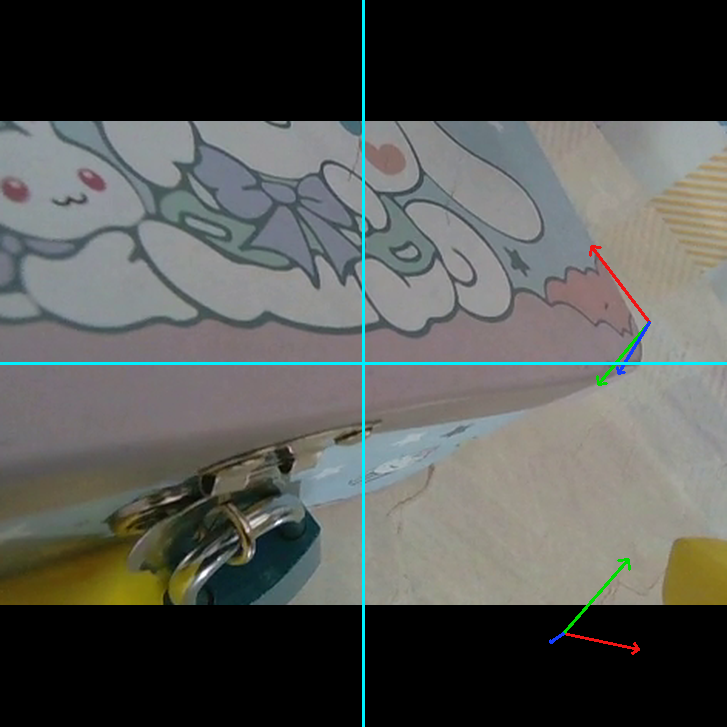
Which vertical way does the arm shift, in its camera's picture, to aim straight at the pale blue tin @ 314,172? up
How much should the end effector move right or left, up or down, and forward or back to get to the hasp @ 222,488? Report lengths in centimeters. left: 2.5 cm, up: 2.3 cm and back: 0.8 cm
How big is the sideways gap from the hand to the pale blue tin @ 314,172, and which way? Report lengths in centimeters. left: 1.4 cm
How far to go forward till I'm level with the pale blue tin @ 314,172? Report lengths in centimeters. approximately 1.3 cm
